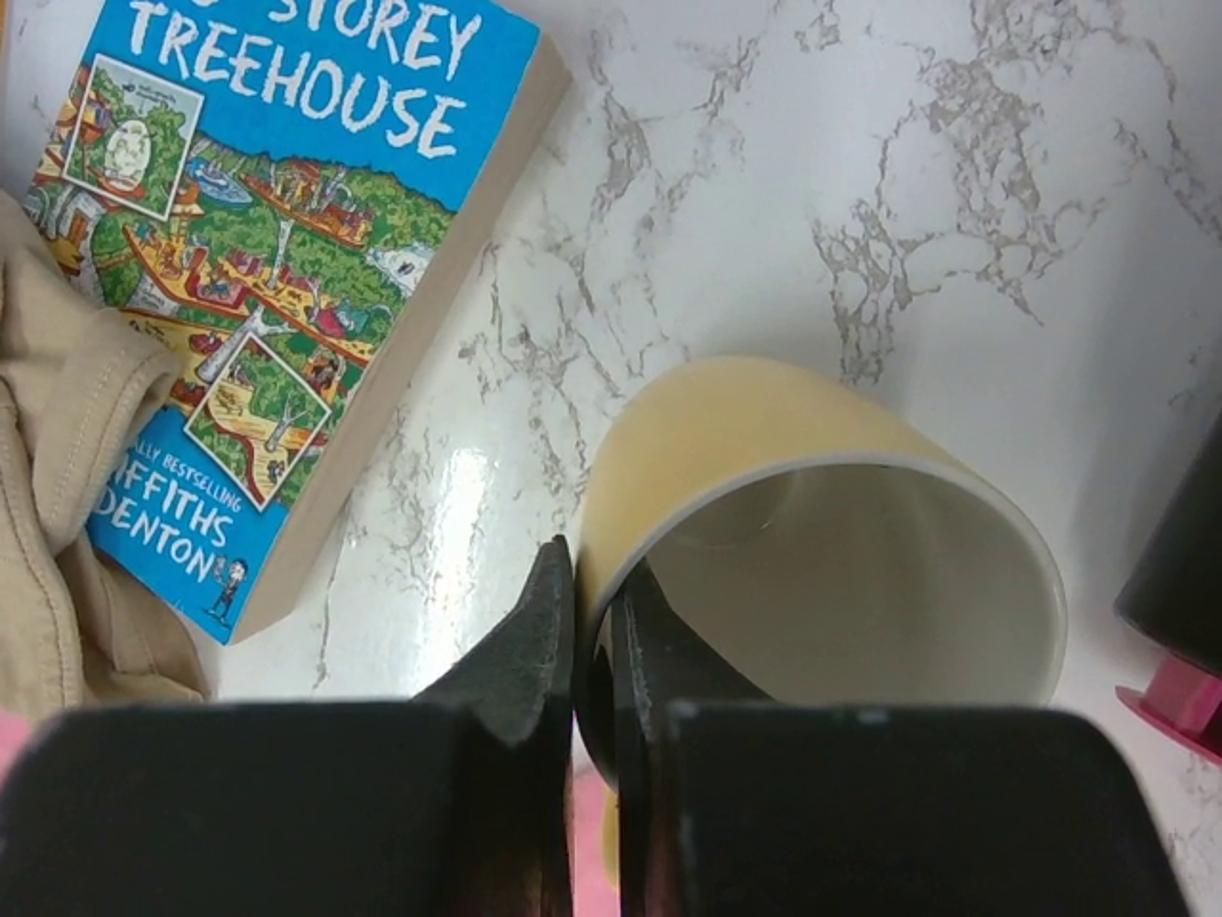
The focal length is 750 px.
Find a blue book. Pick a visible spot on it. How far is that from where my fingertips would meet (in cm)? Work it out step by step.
Where the fingertips would meet: at (597, 565), depth ≈ 14.9 cm
Blue book: at (273, 180), depth ≈ 21.2 cm
Ahead = object depth − fingertip depth = 21.2 − 14.9 = 6.3 cm
Right of the fingertips ≈ -9.4 cm
Down from the fingertips ≈ -10.1 cm
Distance = √(ahead² + right² + down²) = √(6.3² + (-9.4)² + (-10.1)²) = 15.2 cm
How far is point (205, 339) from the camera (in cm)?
22.1
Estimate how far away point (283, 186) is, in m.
0.212
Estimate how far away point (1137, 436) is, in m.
0.206
